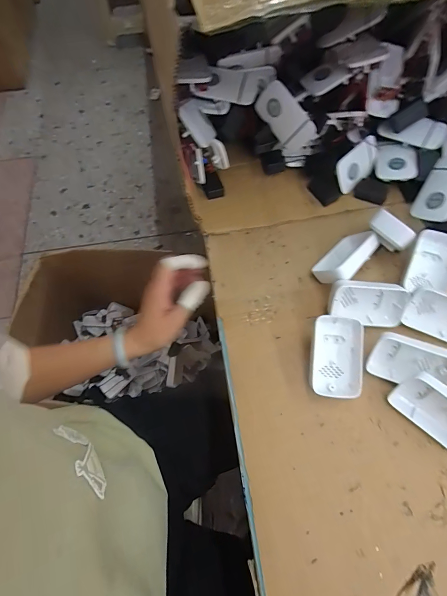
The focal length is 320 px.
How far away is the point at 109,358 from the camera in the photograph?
423 millimetres

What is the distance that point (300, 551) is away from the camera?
0.33m

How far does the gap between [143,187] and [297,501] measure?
5.048ft

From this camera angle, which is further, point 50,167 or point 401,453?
point 50,167

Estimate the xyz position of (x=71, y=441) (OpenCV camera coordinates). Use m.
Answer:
(-0.126, 0.118, 0.260)

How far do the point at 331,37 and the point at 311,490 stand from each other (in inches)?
23.99

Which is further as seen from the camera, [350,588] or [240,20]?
[350,588]

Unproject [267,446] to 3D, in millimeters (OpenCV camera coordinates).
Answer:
(53, 177, 375)

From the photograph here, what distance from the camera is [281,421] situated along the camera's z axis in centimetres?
38.5

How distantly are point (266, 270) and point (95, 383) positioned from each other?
598 mm

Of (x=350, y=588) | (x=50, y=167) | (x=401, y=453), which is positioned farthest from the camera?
(x=50, y=167)

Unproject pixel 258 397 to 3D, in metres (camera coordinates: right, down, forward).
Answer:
(0.044, 0.127, 0.402)

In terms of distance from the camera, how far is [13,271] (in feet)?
4.59

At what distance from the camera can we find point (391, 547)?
327 mm

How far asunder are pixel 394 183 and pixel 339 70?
0.628 ft

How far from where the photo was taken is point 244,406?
39.9 cm

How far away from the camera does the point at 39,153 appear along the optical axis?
1.70 metres

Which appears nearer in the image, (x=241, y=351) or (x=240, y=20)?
(x=240, y=20)

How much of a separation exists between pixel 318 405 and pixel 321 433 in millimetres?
32

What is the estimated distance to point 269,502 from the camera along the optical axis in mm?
353

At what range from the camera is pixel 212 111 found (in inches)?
19.11

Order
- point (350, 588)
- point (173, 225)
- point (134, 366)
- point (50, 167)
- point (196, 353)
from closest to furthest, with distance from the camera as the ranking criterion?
point (350, 588) → point (134, 366) → point (196, 353) → point (173, 225) → point (50, 167)

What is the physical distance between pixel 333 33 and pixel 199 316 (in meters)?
0.89
